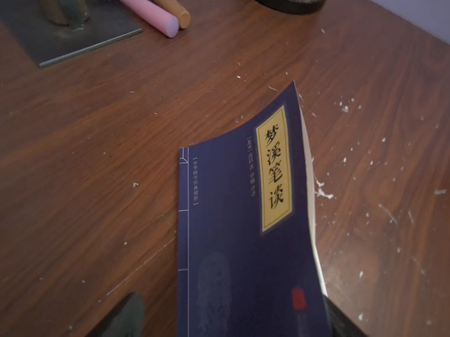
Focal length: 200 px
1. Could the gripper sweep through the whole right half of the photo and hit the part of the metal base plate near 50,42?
No.
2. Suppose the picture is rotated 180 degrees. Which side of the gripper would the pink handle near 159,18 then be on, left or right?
Right.
